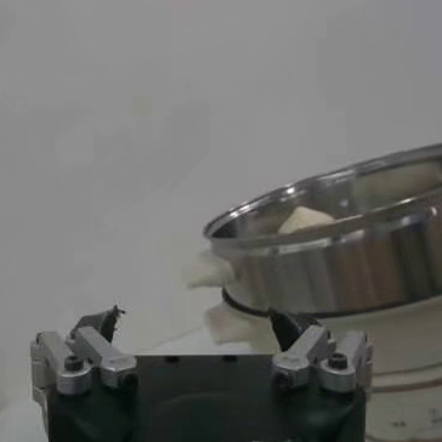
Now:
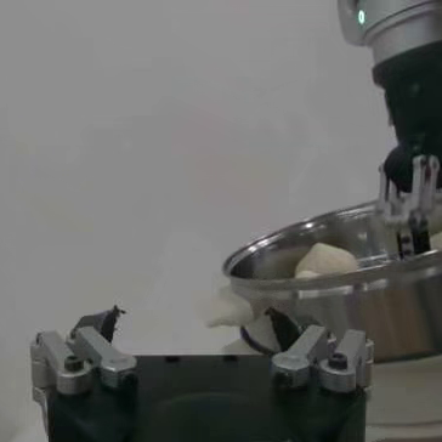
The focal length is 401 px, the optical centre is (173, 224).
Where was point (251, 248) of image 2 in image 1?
[233, 213]
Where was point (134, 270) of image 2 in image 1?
[117, 243]
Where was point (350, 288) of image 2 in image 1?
[328, 240]
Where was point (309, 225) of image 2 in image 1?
[290, 190]
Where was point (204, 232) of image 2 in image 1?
[187, 204]
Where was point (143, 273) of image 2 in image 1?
[127, 246]
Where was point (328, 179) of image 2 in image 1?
[310, 148]
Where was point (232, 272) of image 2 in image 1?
[213, 235]
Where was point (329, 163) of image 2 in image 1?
[311, 132]
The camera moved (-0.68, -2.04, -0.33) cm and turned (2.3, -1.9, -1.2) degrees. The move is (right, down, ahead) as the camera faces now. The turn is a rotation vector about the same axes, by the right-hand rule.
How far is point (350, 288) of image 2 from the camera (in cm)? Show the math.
Same point in image 1: (328, 240)
Lens distortion: small
Corrected for the turn = (328, 240) rotated by (-2.3, 1.9, 1.2) degrees = (343, 260)
Disparity in y = 260 - 288 = -28 px
Pixels from centre = 260 - 224 = 36 px
Depth = (focal length · move down - pixels from centre · move ahead) / disparity = (401 · (-2.04) - 36 · (-0.33)) / (-28) = (-818.04 - (-11.88)) / (-28) = -806.16 / (-28) = 28.8 cm
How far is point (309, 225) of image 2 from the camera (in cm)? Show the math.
Same point in image 1: (290, 190)
Lens distortion: small
Corrected for the turn = (290, 190) rotated by (-2.3, 1.9, 1.2) degrees = (305, 209)
Disparity in y = 209 - 225 = -16 px
Pixels from centre = 209 - 224 = -15 px
Depth = (focal length · move down - pixels from centre · move ahead) / disparity = (401 · (-2.04) - (-15) · (-0.33)) / (-16) = (-818.04 - 4.95) / (-16) = -822.99 / (-16) = 51.4 cm
